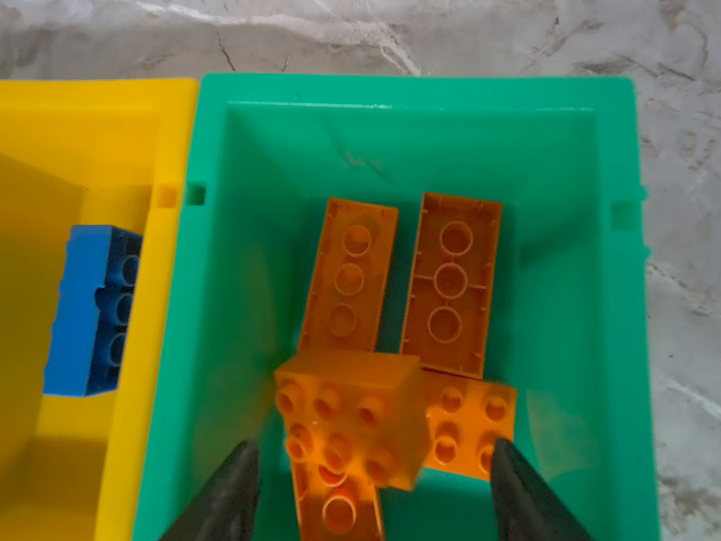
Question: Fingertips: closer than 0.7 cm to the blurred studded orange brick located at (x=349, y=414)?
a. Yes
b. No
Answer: b

